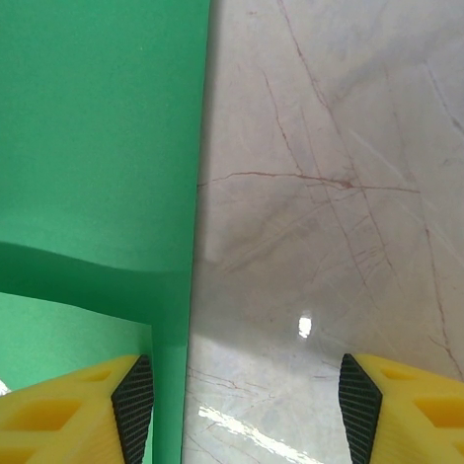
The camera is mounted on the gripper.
Question: Quick one: depth of the green paper at pixel column 64, row 93?
A) 9.6cm
B) 18.4cm
Answer: A

Question: If you want to line up with the green paper at pixel column 64, row 93, is it a left or a right move?
A) left
B) right
Answer: A

Question: Up or down, in the image from the gripper's camera, to point the fingers at the green paper at pixel column 64, row 93?
A) down
B) up
Answer: B

